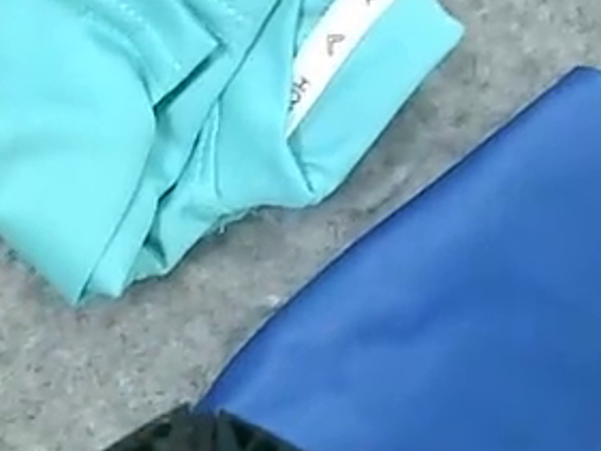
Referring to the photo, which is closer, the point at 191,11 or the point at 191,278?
the point at 191,11

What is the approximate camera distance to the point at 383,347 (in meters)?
0.264

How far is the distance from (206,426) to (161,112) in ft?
0.386

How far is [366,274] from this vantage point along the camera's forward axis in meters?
0.261

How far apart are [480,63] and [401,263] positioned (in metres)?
0.059

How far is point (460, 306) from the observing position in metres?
0.269

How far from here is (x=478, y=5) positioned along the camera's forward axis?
267 mm

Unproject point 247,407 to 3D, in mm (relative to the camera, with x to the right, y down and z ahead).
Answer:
(-14, 47, 250)

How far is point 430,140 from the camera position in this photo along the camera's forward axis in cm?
27.1

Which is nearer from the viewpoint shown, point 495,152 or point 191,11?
point 191,11

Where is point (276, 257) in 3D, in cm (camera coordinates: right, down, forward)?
(-0.6, 0.9, 26.6)

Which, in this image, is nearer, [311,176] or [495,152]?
[311,176]

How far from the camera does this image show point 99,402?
26.1cm

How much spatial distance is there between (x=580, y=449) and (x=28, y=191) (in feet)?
0.582

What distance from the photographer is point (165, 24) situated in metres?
0.226

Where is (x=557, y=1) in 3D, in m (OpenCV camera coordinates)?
(0.070, -0.061, 0.272)

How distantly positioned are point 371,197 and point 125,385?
8.5cm

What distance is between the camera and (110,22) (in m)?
0.227

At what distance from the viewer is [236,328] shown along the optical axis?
0.876 feet

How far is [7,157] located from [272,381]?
0.088 meters
